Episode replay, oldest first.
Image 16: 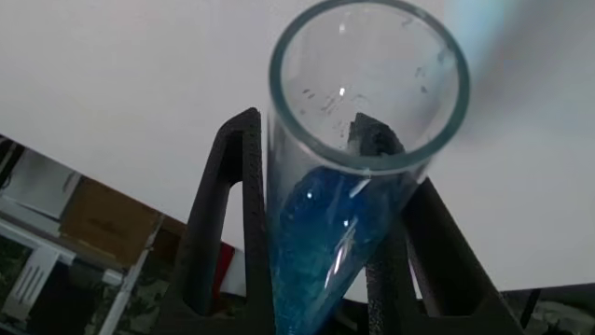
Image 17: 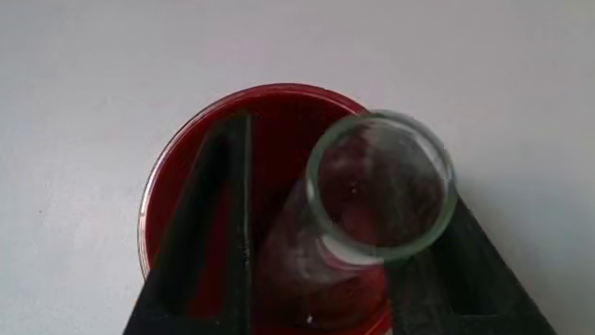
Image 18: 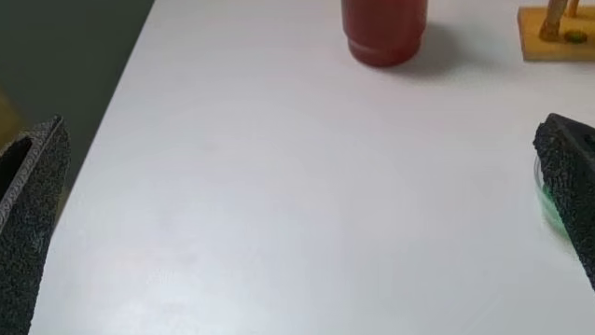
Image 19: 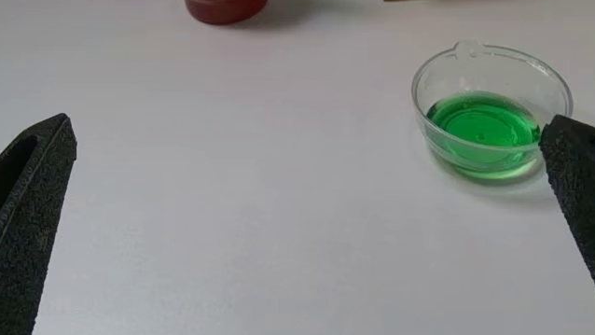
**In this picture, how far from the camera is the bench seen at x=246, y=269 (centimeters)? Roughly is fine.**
33 cm.

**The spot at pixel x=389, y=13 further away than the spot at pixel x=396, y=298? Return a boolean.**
True

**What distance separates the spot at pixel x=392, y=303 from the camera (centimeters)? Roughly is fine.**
31 cm.

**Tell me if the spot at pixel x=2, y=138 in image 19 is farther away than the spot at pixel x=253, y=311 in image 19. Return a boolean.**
True

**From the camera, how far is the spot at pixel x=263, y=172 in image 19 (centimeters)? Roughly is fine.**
38 cm.

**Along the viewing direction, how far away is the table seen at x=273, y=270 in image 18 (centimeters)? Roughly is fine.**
45 cm.

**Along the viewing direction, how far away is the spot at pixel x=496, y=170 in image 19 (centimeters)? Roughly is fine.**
36 cm.

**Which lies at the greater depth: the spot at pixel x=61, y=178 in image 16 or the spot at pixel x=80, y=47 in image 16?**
The spot at pixel x=61, y=178 in image 16.

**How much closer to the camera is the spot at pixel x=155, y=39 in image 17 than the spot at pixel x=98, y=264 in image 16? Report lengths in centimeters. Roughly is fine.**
237 cm.

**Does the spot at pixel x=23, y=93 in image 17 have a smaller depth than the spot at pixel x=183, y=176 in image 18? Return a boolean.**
True

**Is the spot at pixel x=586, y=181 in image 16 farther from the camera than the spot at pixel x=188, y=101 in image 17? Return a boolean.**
False

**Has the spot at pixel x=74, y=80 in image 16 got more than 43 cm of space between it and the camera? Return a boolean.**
False

